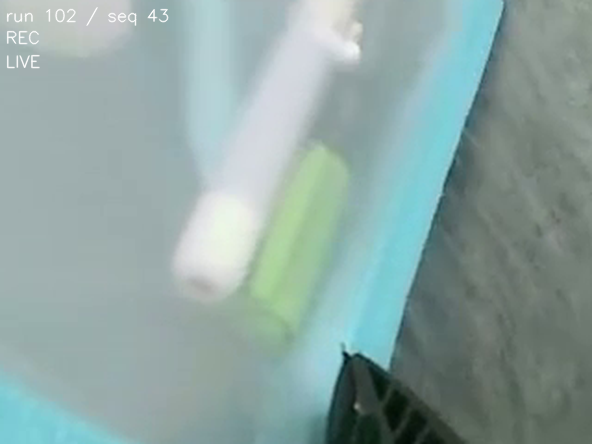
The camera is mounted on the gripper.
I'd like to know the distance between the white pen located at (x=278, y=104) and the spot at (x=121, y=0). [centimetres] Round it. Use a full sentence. The straight-line distance between the white pen located at (x=278, y=104) and the spot at (x=121, y=0) is 3cm.
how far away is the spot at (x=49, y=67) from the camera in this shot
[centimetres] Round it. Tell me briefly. The spot at (x=49, y=67) sits 14cm from the camera.
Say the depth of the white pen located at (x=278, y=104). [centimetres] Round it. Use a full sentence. The camera sees the white pen located at (x=278, y=104) at a depth of 16cm.
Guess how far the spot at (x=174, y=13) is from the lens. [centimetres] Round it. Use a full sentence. The picture puts the spot at (x=174, y=13) at a depth of 15cm.
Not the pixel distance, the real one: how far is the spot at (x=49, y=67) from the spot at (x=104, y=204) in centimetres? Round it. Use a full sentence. A string stretched from the spot at (x=49, y=67) to the spot at (x=104, y=204) would measure 2cm.
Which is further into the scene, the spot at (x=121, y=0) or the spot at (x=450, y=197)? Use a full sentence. In terms of distance to the camera, between the spot at (x=121, y=0) and the spot at (x=450, y=197) the larger belongs to the spot at (x=450, y=197).
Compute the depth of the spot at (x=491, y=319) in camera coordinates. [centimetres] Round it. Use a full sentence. The estimated depth of the spot at (x=491, y=319) from the camera is 20cm.
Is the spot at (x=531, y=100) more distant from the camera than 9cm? Yes
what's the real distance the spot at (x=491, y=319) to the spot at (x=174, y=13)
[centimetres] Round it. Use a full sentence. The vector from the spot at (x=491, y=319) to the spot at (x=174, y=13) has a length of 11cm.
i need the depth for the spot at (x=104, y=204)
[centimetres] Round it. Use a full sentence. Seen from the camera, the spot at (x=104, y=204) lies at a depth of 13cm.
